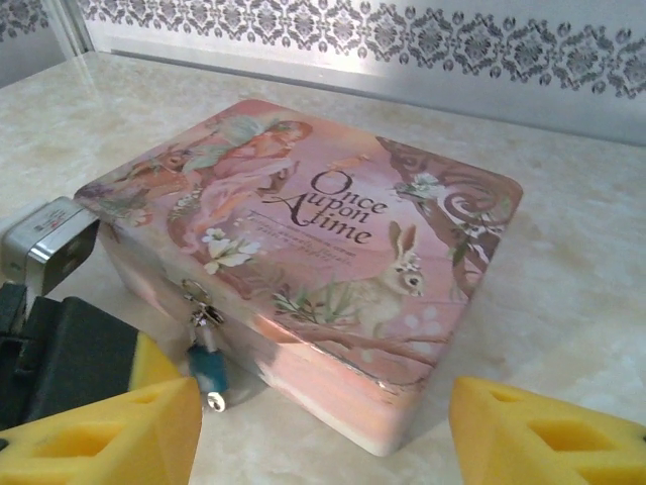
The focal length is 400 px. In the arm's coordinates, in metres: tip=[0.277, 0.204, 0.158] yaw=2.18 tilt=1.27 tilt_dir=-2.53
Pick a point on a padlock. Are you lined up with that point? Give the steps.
Padlock: at (207, 359)
Where the gripper would land if it went straight down: below the picture
Gap right in the picture ≈ -0.069 m
Gap up in the picture ≈ 0.080 m
Picture right, in the arm's axes = (cos(yaw), sin(yaw)) = (cos(2.18), sin(2.18)) = (-0.572, 0.820)
Picture up, in the arm's axes = (-sin(yaw), cos(yaw)) = (-0.820, -0.572)
Move = gap right × picture right + gap up × picture up = -0.069 × (-0.572, 0.820) + 0.080 × (-0.820, -0.572) = (-0.026, -0.102) m
Target = tip + move = (0.277, 0.204) + (-0.026, -0.102) = (0.251, 0.102) m
Distance to move = √((-0.026)² + (-0.102)²) = 0.105 m
Lined up (within 0.02 m)? 0.105 ≥ 0.02, so no
